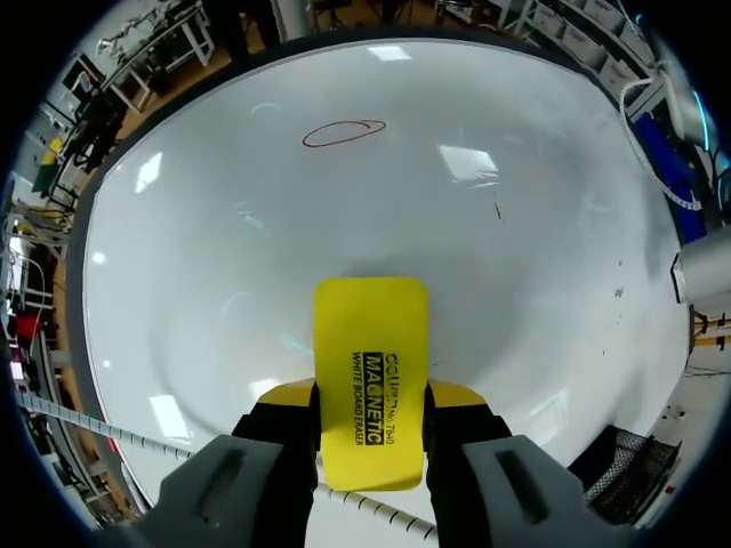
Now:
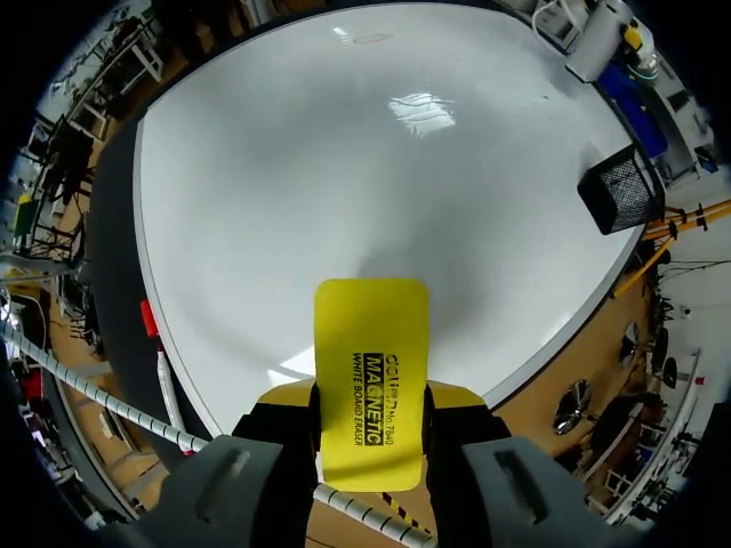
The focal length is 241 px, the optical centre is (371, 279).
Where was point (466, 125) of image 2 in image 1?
hidden
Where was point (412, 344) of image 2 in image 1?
moved
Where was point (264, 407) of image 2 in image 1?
on the gripper
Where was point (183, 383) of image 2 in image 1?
[140, 488]
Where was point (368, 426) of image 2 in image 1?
moved
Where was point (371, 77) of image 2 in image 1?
[288, 279]
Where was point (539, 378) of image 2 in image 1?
out of view
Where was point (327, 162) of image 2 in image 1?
[212, 437]
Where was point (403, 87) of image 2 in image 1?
hidden
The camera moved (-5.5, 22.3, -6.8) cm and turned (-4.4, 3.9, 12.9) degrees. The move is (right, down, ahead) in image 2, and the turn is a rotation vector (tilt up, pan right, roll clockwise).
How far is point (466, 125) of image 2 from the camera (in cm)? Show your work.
Match in image 1: hidden, so can't triangulate
Estimated depth ≈ 19.1 cm
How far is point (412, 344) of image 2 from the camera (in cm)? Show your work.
Match in image 1: it moved, so can't triangulate
Estimated depth ≈ 10.2 cm
